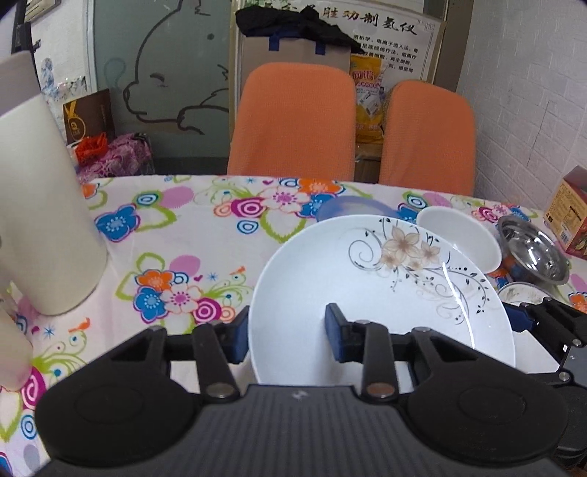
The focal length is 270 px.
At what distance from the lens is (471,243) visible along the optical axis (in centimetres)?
30.4

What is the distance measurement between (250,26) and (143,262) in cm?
96.7

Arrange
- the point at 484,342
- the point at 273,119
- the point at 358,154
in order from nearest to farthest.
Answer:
the point at 484,342 < the point at 273,119 < the point at 358,154

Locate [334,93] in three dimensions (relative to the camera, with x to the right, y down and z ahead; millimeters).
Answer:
(91, -432, 694)

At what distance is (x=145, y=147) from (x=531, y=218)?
1.52 meters

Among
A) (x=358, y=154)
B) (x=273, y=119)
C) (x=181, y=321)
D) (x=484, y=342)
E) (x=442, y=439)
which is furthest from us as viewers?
(x=358, y=154)

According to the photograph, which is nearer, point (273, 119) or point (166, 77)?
point (273, 119)

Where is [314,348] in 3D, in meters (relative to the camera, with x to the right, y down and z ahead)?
(0.006, 0.055, 0.137)

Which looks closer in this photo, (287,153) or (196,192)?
(196,192)

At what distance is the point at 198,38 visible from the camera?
3.053 ft

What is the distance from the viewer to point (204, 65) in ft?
3.38

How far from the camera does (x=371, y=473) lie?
3.5 centimetres

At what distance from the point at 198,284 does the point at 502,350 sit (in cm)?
26.6

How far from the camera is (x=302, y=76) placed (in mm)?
685

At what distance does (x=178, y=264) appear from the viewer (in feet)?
0.89

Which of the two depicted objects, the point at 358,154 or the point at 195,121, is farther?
the point at 195,121

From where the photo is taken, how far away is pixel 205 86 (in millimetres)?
1106

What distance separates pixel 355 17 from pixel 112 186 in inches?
45.07

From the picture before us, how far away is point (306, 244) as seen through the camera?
0.16m

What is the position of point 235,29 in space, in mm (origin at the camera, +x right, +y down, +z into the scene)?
(-283, -902, 860)

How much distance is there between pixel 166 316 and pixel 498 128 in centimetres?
117.5

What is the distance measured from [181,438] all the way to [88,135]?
5.043ft

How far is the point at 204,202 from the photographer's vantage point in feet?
1.17
